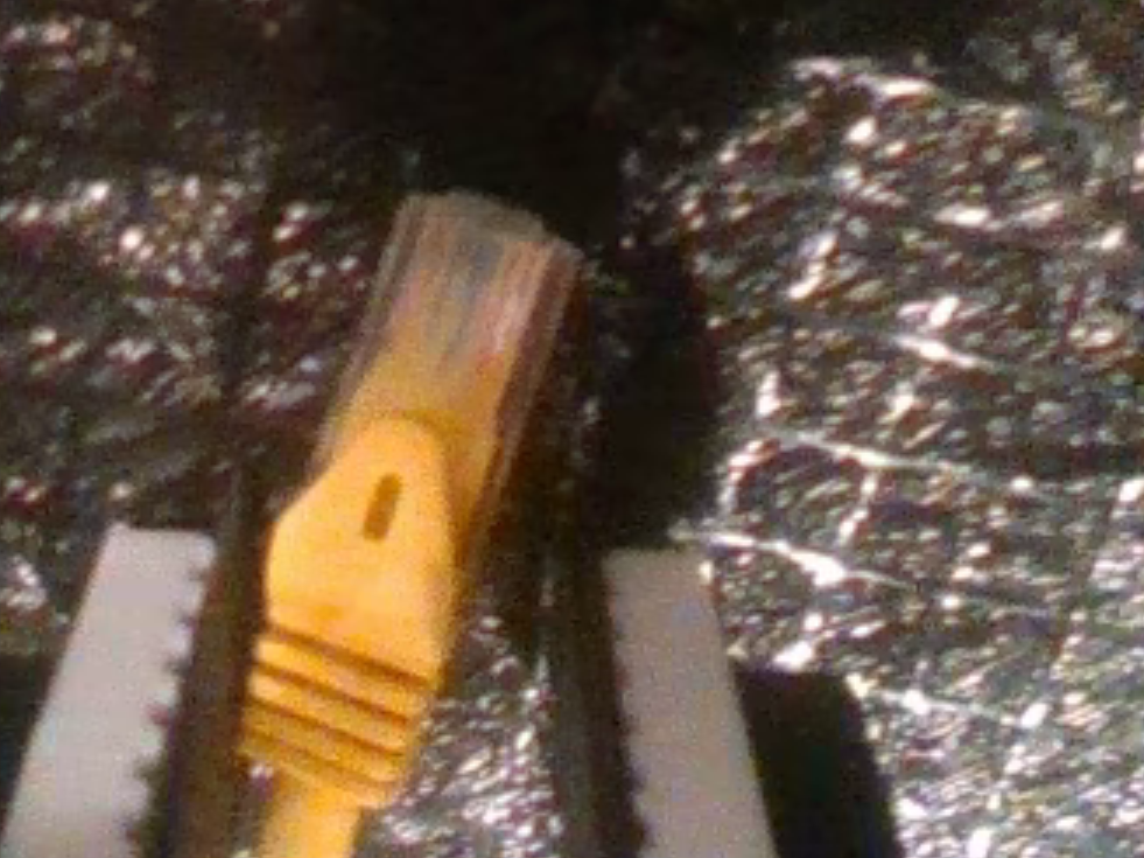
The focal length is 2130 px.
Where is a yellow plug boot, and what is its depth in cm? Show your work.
Position in the image: (372, 551)
Edge pixels: (269, 553), (455, 615)
Span in pixels = √((455 − 269)² + (615 − 553)²) = 196 px
Physical span ≈ 1.2 cm
Distance from the camera = focal length × physical span / span in pixels = 2130 × 1.2 / 196 = 13.0 cm
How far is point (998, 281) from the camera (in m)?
0.14
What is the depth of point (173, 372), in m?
0.14
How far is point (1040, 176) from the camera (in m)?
0.14
